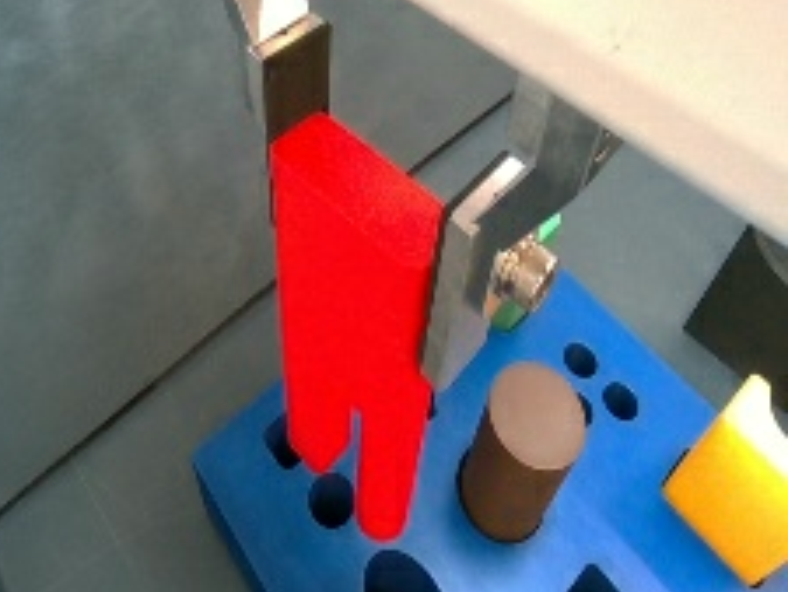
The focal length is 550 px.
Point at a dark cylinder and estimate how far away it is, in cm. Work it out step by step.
Location: (530, 432)
Opposite edges: (477, 437), (566, 469)
Apparent span = √((566 − 477)² + (469 − 437)²) = 95 px
Physical span ≈ 3.7 cm
Depth = focal length × physical span / apparent span = 550 × 3.7 / 95 = 21.4 cm
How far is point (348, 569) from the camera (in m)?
0.25
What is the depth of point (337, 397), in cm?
16.8
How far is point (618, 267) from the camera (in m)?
0.41
